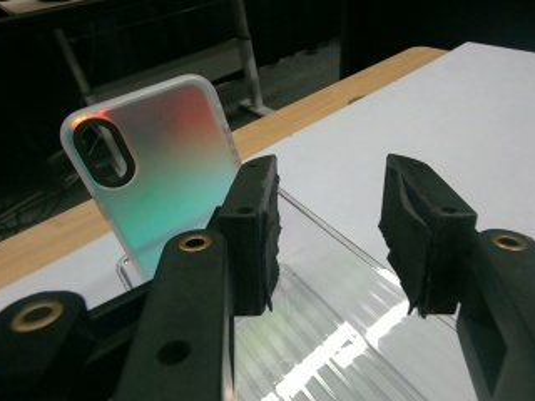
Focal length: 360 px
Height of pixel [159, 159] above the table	0.116 m
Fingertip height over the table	0.128 m
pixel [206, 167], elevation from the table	0.102 m
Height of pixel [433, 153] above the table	0.000 m
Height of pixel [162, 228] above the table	0.082 m
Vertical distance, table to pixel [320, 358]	0.000 m
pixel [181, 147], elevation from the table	0.116 m
